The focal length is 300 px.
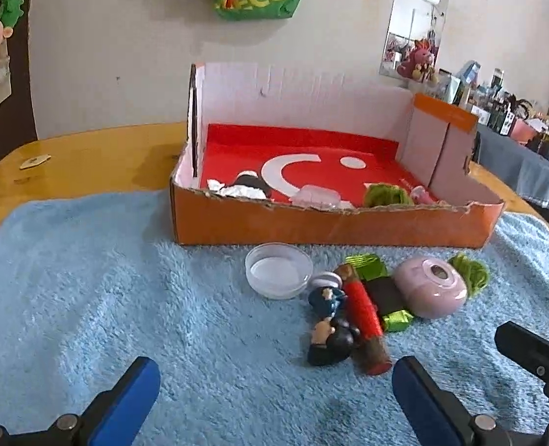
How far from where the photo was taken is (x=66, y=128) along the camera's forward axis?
1242 mm

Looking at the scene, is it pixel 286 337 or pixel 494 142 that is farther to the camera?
pixel 494 142

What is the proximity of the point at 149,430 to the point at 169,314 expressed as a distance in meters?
0.07

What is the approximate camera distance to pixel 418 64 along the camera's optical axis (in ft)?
3.90

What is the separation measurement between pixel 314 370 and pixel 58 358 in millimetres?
135

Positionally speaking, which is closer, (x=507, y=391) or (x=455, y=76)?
(x=507, y=391)

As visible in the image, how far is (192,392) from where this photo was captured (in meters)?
0.12

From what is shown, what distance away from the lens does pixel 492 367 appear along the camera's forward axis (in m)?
0.13

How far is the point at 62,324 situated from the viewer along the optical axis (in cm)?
13.3

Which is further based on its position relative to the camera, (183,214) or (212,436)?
(183,214)

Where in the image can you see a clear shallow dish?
[278, 270]

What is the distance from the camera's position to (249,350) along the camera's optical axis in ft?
0.46

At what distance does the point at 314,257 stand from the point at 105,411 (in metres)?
0.16

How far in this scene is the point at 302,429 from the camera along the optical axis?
4.18 inches

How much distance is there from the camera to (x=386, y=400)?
119mm

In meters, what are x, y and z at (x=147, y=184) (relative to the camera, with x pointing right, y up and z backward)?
(-0.126, 0.042, -0.283)

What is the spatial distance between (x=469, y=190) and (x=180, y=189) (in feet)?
0.90

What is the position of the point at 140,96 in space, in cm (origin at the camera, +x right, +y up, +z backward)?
(-61.7, 61.8, -123.5)
